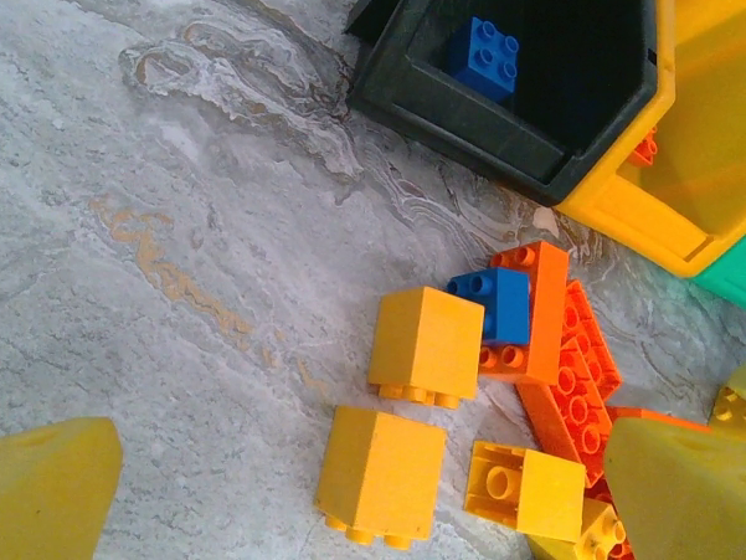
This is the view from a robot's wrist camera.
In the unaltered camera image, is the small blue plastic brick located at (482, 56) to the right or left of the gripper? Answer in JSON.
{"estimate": "right"}
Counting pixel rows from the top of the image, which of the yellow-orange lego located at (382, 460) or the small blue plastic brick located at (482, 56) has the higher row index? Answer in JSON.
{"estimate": "the yellow-orange lego"}
